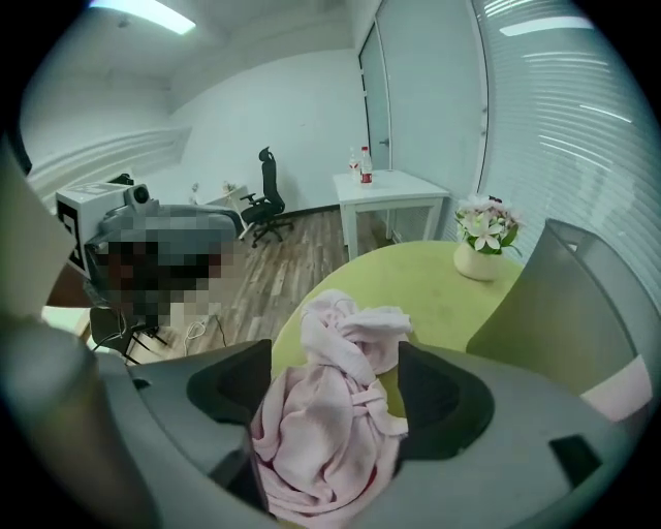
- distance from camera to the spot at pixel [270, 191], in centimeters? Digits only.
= 189.9
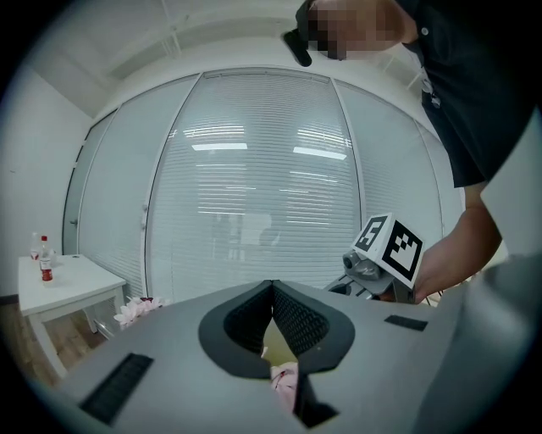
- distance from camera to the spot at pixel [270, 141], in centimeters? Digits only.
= 58.7
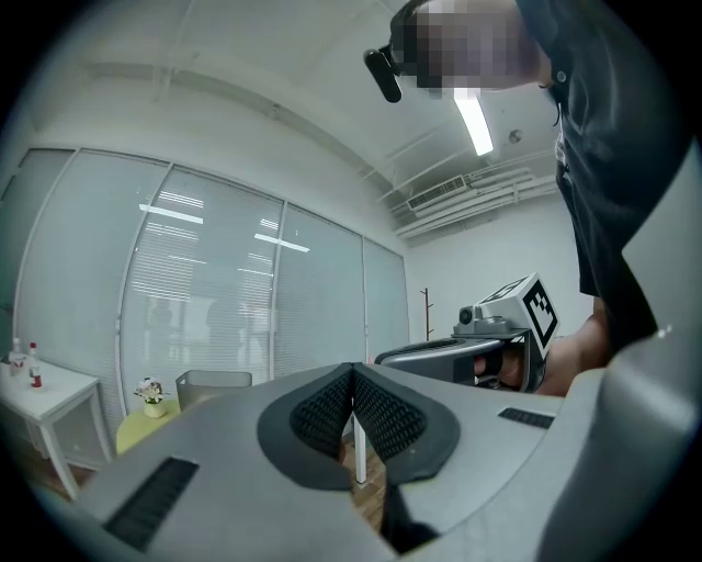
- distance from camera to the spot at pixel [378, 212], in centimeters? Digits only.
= 253.9
